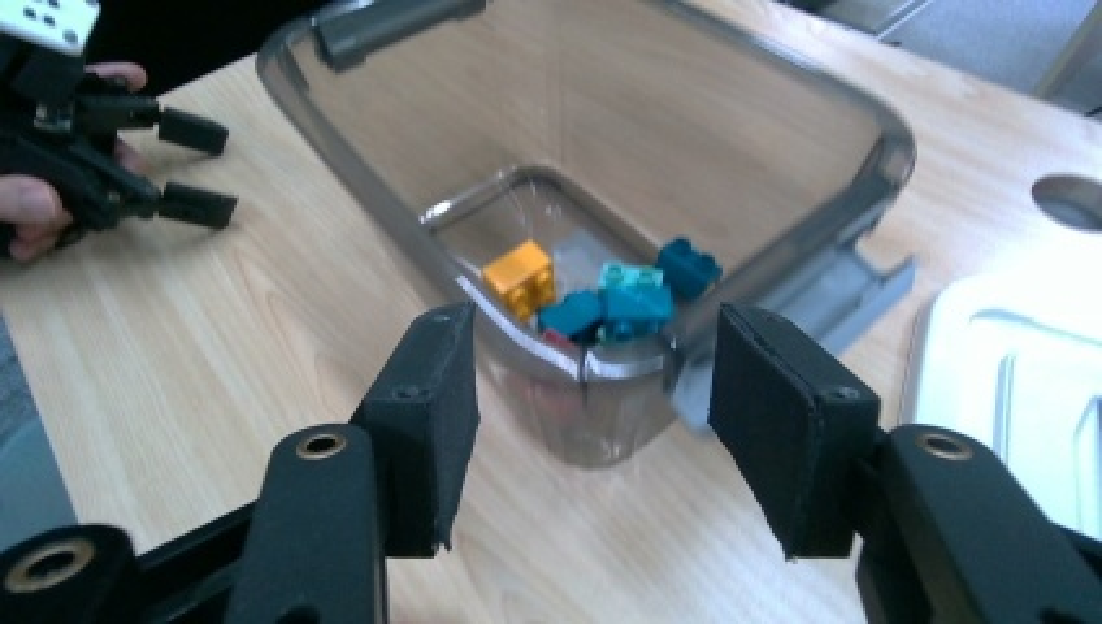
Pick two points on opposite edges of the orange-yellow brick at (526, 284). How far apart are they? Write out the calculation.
True size: about 3.1 cm
Edges: (507, 256), (541, 305)
Apparent size = sqrt((541 - 507)^2 + (305 - 256)^2) = 60 px
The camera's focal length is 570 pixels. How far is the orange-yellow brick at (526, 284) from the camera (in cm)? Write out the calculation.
Depth = focal length * true size / apparent size = 570 * 3.1 / 60 = 29.4 cm
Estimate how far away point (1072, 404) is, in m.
0.254
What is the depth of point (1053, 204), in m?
0.341
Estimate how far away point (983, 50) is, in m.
1.505
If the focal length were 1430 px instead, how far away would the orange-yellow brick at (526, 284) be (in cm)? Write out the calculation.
Depth = focal length * true size / apparent size = 1430 * 3.1 / 60 = 73.9 cm
